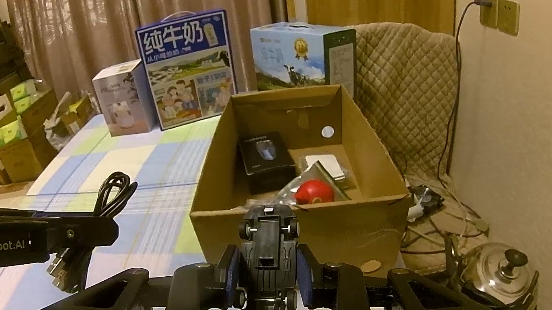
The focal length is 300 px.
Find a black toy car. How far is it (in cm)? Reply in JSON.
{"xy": [267, 255], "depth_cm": 13.4}
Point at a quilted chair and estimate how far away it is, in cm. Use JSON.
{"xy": [404, 91], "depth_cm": 82.8}
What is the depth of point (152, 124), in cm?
77.5
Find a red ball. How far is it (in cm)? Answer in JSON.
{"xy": [314, 191], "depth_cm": 33.0}
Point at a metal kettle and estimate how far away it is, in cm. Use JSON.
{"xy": [497, 274], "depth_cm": 44.5}
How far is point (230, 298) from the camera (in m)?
0.097
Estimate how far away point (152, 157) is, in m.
0.651
